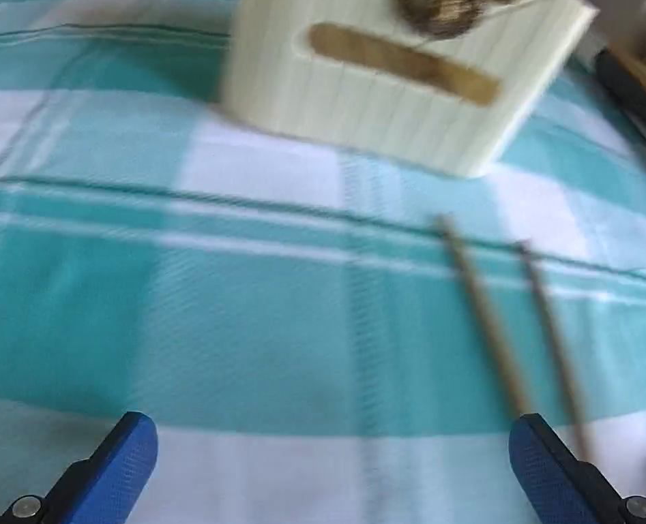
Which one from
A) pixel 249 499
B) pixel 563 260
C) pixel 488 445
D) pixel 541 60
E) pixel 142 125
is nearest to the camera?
pixel 249 499

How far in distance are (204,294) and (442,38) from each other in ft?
0.480

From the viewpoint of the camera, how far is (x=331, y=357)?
146mm

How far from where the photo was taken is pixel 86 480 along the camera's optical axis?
7.1 centimetres

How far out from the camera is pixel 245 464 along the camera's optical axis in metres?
0.116

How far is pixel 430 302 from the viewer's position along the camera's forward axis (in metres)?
0.172

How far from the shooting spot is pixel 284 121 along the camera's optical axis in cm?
20.4

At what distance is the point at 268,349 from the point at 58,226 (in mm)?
100

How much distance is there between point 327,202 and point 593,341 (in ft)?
0.512

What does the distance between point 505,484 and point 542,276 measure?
11.6 centimetres

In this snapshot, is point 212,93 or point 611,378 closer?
point 611,378

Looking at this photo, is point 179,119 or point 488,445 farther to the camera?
point 179,119

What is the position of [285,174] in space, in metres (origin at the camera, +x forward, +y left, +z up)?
(0.195, 0.018, 0.041)

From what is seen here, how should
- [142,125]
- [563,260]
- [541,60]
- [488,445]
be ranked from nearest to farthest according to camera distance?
[488,445] < [541,60] < [142,125] < [563,260]

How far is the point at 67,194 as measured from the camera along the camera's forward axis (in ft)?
0.515

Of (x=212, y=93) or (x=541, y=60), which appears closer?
(x=541, y=60)

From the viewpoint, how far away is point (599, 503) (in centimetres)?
5.9

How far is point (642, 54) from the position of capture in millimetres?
645

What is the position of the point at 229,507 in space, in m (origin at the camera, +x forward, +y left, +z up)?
(0.107, 0.028, -0.072)

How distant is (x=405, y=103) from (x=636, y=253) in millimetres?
219

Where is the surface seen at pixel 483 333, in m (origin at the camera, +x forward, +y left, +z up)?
(0.170, -0.069, -0.030)

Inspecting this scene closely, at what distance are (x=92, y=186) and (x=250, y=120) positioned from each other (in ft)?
0.280

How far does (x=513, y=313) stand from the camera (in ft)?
0.598
